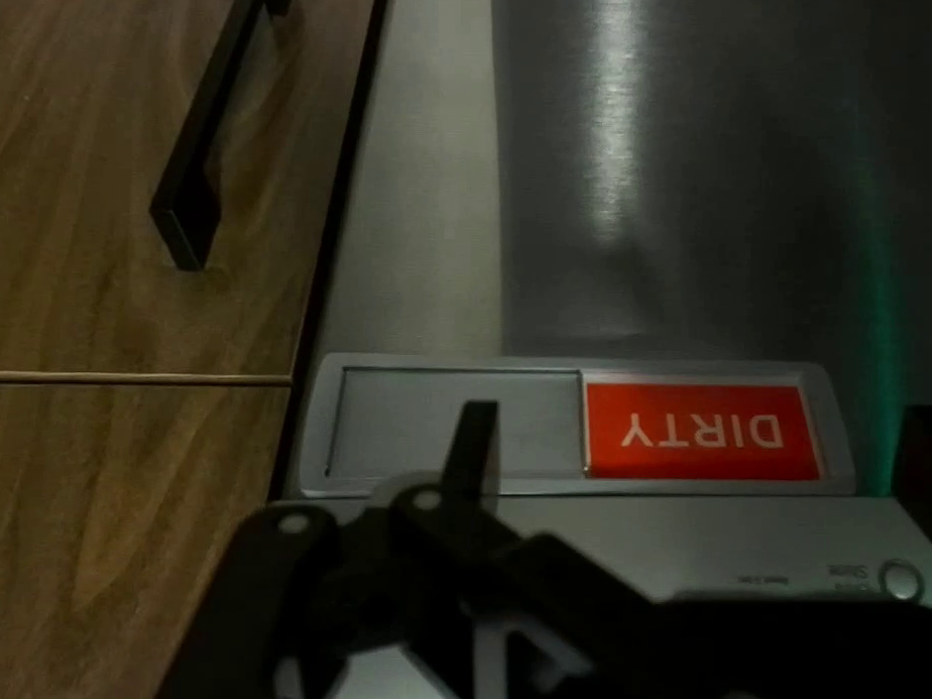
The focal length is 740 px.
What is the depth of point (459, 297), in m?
0.273
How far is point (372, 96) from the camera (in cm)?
33.7
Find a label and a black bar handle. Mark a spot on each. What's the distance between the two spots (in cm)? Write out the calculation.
Label: at (670, 432), depth: about 24.5 cm
Black bar handle: at (186, 203), depth: about 28.6 cm
Gap in the image plane: about 20.0 cm
Depth gap = 28.6 - 24.5 = 4.1 cm
Total distance = sqrt(gap in the image plane^2 + depth gap^2) = sqrt(20.0^2 + 4.1^2) = 20.4 cm
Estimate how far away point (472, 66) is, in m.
0.355
